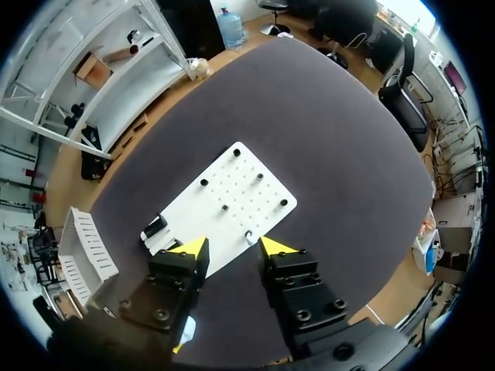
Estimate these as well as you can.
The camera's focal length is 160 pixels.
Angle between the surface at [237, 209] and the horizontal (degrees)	0
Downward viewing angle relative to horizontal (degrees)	81
